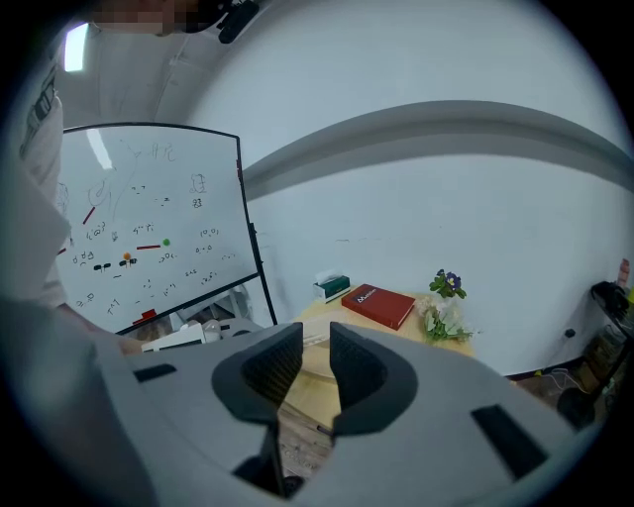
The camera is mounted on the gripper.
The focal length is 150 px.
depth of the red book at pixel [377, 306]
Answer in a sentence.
From where the picture was taken, the red book at pixel [377, 306] is about 0.495 m away.

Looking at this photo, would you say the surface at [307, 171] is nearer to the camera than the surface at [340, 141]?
no

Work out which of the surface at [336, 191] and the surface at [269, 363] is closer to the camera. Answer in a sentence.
Comparing the surface at [336, 191] and the surface at [269, 363], the smaller distance from the camera belongs to the surface at [269, 363].

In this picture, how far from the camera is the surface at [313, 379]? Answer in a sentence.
The estimated depth of the surface at [313, 379] from the camera is 0.293 m.

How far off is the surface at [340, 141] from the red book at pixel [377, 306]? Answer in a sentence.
The direct distance between the red book at pixel [377, 306] and the surface at [340, 141] works out to 0.720 m.

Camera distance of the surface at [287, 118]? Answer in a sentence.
The surface at [287, 118] lies at roughly 0.541 m from the camera.

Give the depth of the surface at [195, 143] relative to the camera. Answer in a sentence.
The camera is separated from the surface at [195, 143] by 0.517 m.

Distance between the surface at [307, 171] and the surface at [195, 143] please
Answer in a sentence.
The direct distance between the surface at [307, 171] and the surface at [195, 143] works out to 0.599 m.

